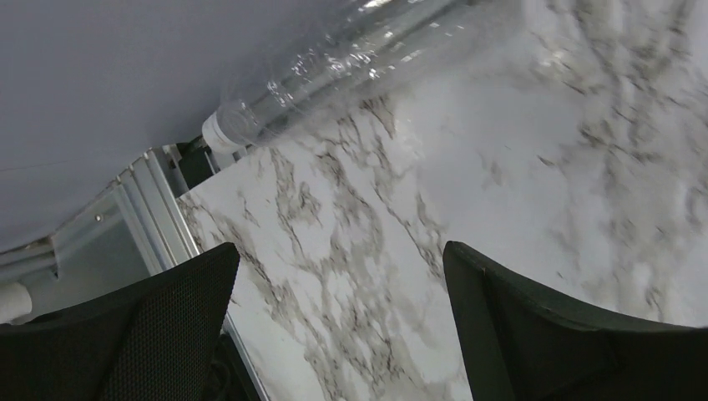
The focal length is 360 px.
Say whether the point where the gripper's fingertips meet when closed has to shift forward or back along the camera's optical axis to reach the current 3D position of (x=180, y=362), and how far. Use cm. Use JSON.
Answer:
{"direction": "back", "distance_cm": 4.9}

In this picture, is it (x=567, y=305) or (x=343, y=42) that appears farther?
(x=343, y=42)

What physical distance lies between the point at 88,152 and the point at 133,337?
0.889 ft

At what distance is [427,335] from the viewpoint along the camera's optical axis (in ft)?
0.846

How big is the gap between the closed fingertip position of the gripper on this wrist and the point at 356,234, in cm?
11.6

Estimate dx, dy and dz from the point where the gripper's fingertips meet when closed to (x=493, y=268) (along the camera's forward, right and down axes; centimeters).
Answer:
(-3.9, 4.9, 0.1)

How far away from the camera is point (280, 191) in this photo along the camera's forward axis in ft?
0.941

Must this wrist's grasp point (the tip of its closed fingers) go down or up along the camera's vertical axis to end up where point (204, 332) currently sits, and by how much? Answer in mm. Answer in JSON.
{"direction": "down", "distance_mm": 22}

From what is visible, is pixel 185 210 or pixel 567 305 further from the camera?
pixel 185 210

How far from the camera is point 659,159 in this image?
6.91 inches

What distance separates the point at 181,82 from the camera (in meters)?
0.233

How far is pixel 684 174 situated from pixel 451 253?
0.425 ft

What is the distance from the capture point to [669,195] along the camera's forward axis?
17.7cm

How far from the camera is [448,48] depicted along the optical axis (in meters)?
0.207

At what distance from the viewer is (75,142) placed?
0.256 m

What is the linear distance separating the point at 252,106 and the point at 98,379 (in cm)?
21.5

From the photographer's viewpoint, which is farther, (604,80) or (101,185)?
(101,185)

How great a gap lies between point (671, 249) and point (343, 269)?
19.7 centimetres

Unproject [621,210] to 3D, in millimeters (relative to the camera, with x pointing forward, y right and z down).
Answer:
(188, 138, 3)

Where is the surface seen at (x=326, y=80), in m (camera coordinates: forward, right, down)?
(0.242, -0.021, -0.083)

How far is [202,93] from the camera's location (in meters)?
0.261

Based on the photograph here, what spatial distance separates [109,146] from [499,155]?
29.7 centimetres

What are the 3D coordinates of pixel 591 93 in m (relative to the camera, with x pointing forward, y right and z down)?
(0.182, 0.119, -0.057)

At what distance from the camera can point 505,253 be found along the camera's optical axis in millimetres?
219

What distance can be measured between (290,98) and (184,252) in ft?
0.680

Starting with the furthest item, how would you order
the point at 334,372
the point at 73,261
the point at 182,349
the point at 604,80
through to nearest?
the point at 73,261 → the point at 334,372 → the point at 604,80 → the point at 182,349

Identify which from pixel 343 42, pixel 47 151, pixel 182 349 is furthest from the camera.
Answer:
pixel 47 151
